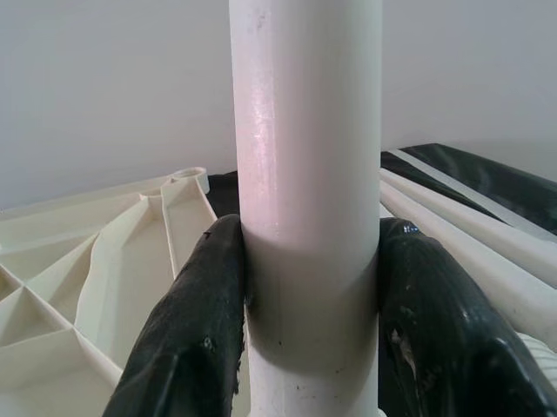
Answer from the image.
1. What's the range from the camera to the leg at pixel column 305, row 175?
2.9 inches
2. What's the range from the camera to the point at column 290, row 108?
2.8 inches
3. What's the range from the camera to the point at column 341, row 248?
2.9 inches
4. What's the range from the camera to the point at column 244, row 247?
3.3 inches
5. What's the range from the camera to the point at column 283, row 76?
2.8 inches
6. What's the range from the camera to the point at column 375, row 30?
2.9 inches
